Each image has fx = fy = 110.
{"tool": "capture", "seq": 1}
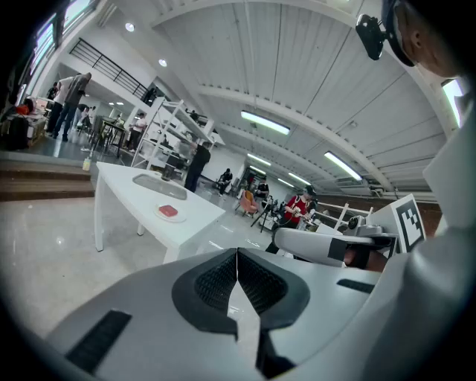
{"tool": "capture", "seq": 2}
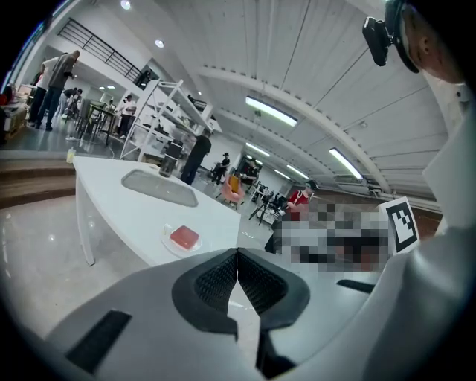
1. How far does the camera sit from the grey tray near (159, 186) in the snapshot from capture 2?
Approximately 0.50 metres.
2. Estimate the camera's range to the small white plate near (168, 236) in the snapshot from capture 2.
0.27 metres or so.
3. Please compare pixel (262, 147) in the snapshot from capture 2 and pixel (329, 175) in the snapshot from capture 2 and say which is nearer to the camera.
Pretty sure it's pixel (329, 175) in the snapshot from capture 2.
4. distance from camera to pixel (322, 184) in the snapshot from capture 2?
Looks like 4.24 metres.
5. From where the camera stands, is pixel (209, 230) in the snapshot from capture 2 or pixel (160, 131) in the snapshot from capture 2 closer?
pixel (209, 230) in the snapshot from capture 2
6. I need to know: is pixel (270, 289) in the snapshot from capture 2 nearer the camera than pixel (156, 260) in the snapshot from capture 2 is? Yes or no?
Yes
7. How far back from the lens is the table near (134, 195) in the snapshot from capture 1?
Estimated at 0.42 metres.
